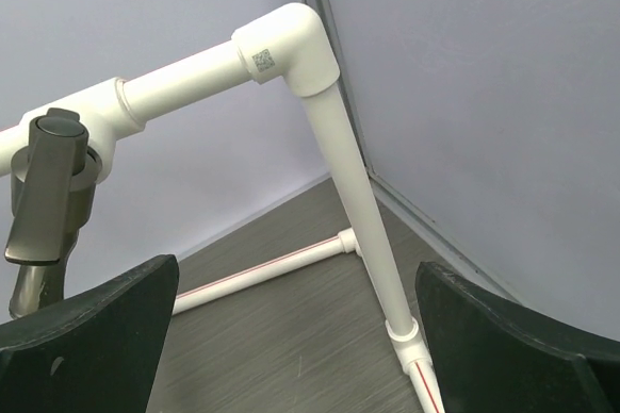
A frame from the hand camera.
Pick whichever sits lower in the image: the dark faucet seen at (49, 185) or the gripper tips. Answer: The gripper tips are lower in the image.
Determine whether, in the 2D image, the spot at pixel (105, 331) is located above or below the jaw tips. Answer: In the 2D image, the spot at pixel (105, 331) is below the jaw tips.
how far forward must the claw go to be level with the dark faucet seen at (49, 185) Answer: It's 0.4 in.
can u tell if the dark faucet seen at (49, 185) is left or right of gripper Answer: Left, no doubt.
